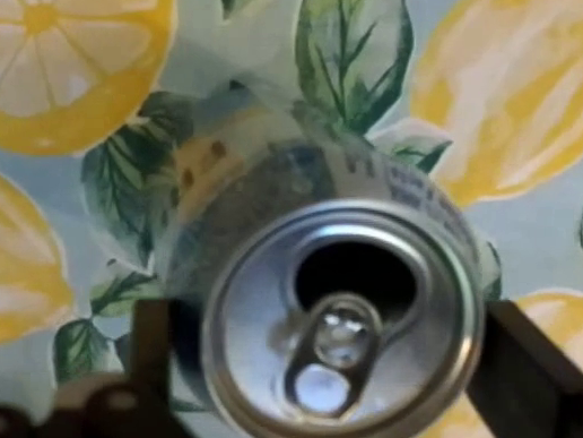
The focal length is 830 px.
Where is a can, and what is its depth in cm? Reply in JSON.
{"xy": [318, 240], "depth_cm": 14.9}
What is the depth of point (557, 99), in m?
0.263
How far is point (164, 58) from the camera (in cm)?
25.8
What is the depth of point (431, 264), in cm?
15.1
